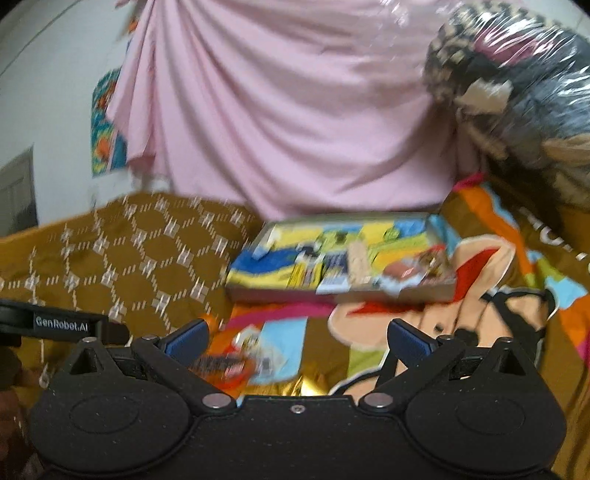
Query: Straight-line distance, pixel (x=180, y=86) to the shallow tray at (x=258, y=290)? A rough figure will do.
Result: 57 centimeters.
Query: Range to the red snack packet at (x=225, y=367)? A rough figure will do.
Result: 31 centimeters.
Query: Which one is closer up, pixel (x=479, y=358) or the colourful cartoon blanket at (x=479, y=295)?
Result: Pixel (x=479, y=358).
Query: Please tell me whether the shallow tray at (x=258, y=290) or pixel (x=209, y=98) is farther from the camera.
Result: Pixel (x=209, y=98).
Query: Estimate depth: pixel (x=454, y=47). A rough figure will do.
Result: 33 centimeters.
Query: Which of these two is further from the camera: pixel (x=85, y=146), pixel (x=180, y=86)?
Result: Pixel (x=85, y=146).
